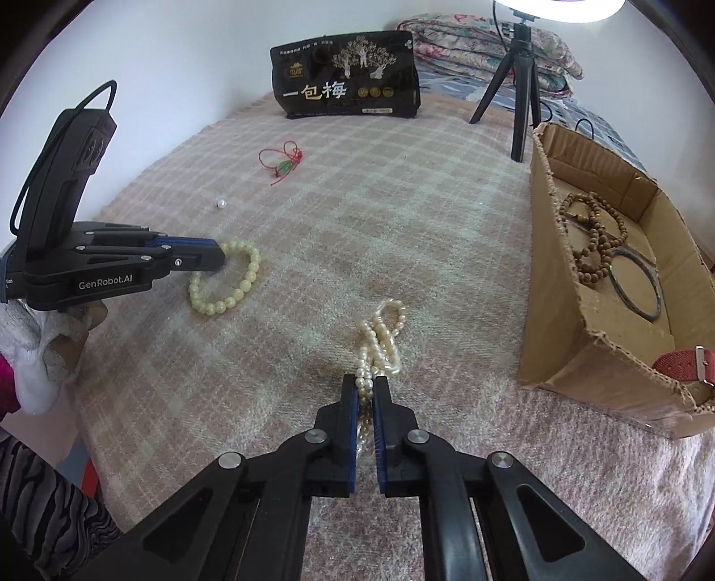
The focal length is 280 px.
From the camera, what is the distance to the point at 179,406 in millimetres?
126

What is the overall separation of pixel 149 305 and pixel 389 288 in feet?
0.605

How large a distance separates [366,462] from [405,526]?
35 millimetres

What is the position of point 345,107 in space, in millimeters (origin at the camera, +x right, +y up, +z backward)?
(-23, 316, -344)

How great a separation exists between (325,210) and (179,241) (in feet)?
0.371

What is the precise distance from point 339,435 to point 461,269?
4.88 inches

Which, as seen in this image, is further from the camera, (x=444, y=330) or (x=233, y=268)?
(x=233, y=268)

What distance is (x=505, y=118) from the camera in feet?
1.137

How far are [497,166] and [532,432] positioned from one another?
0.258 meters

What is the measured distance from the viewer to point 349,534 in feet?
0.293

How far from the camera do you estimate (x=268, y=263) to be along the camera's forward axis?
0.177 m

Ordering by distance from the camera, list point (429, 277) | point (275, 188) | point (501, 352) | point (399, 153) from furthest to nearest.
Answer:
point (399, 153), point (275, 188), point (429, 277), point (501, 352)

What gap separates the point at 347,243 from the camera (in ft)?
0.590

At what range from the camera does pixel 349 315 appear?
5.87 inches

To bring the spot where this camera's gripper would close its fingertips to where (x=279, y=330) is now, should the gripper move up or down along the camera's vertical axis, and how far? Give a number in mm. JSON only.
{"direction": "up", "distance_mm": 26}

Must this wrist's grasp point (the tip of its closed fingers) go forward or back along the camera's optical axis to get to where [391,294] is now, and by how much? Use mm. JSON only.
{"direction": "forward", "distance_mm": 25}

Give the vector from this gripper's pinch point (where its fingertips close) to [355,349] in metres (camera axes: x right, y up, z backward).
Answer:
(-0.003, 0.017, -0.009)

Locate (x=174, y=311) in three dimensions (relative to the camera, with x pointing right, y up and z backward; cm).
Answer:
(-13.3, -0.1, -16.4)

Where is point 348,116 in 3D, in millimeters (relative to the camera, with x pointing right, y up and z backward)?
(-17, 295, -343)

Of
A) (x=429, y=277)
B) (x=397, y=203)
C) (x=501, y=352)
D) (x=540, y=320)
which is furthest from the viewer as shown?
(x=397, y=203)

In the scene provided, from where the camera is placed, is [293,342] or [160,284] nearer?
[293,342]

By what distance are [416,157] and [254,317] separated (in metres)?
0.220

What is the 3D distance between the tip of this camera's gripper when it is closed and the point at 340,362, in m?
0.016

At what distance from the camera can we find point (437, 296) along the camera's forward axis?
5.95 inches

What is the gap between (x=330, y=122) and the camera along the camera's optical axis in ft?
1.093

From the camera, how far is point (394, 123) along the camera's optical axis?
1.035ft

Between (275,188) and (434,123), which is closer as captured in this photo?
(275,188)
